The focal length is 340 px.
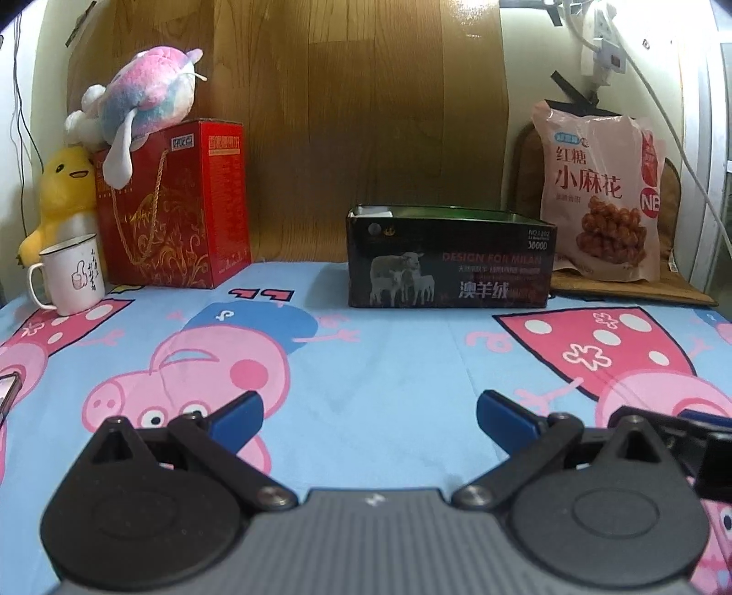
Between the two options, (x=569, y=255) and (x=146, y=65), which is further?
(x=569, y=255)

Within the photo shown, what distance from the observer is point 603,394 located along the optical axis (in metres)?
0.188

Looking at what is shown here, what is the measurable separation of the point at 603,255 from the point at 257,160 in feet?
1.573

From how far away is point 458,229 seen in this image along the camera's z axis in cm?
28.2

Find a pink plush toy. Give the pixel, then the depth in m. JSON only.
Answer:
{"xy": [137, 103], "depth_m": 0.257}

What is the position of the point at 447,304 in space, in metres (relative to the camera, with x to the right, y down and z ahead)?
(0.067, -0.010, 0.309)

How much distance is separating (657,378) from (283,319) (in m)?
0.317

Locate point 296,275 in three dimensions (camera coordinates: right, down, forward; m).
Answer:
(-0.091, -0.045, 0.388)

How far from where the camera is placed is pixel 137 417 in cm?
16.9

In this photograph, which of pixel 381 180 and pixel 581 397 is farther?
pixel 381 180

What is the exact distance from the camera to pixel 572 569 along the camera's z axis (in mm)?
35

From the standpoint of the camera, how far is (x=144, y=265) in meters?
0.362

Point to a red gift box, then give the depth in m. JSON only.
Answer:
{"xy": [176, 206], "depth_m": 0.323}

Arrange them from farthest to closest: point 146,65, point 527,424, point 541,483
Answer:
point 146,65 > point 527,424 > point 541,483

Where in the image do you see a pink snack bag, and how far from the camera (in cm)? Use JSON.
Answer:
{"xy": [600, 192], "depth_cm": 34.2}

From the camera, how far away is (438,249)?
28.9cm

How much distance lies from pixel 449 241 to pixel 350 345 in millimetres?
124

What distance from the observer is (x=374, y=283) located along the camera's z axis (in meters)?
0.301

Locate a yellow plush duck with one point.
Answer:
(60, 192)

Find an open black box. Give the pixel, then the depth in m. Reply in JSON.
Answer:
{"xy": [451, 259], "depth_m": 0.292}

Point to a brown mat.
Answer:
(677, 284)

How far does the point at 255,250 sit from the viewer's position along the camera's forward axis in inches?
18.54

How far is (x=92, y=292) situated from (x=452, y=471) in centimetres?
42.5
